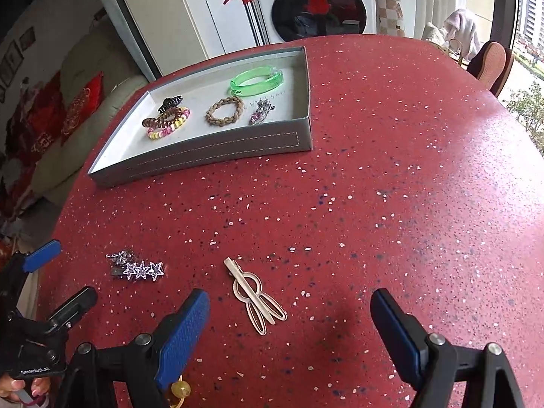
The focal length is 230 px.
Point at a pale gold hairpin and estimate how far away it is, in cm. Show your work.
Location: (256, 301)
Opposite edges: (224, 259), (273, 324)
Apparent span = √((273 − 224)² + (324 − 259)²) = 81 px
Real span ≈ 5.3 cm
Depth = focal length × real span ÷ apparent span = 230 × 5.3 ÷ 81 = 15.0 cm
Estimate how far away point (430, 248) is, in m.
0.139
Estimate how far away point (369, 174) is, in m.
0.176
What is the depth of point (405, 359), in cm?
6.9
